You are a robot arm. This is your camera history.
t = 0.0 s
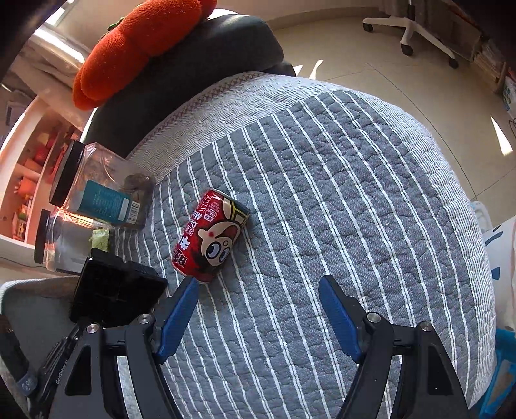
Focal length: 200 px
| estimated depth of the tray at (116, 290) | 0.178 meters |
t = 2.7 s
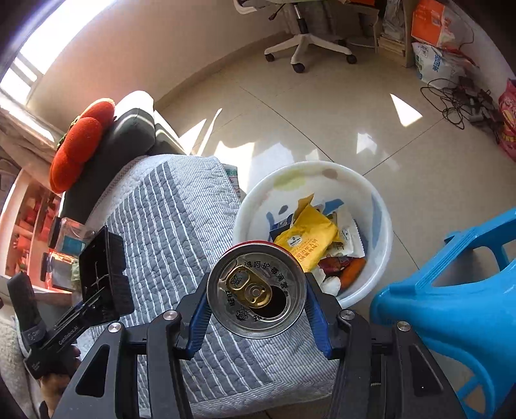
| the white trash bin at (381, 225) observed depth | 0.201 meters |
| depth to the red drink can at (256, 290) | 0.097 meters |
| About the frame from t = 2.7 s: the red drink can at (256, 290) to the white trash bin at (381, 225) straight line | 0.181 meters |
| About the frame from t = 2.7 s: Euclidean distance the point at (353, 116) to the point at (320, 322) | 0.784 meters |
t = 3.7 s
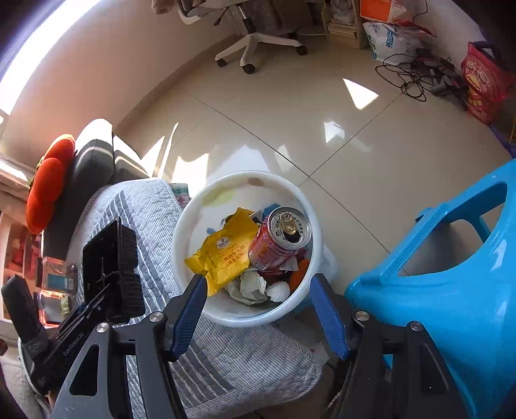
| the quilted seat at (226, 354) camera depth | 0.223 meters |
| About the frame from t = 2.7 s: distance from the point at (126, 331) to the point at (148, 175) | 0.452 meters |
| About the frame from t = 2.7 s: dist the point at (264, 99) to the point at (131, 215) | 0.782 meters |
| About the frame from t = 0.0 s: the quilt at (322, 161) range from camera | 0.199 meters |
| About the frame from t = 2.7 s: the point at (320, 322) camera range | 0.076 meters |
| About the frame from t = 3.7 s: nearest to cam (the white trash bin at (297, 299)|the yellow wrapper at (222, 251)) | the white trash bin |
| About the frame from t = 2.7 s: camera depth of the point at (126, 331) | 0.063 meters |
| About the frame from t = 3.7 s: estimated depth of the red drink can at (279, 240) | 0.191 meters |
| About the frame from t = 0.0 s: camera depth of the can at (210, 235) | 0.175 meters |
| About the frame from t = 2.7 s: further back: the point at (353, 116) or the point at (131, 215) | the point at (353, 116) |
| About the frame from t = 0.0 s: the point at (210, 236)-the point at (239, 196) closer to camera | the point at (210, 236) |
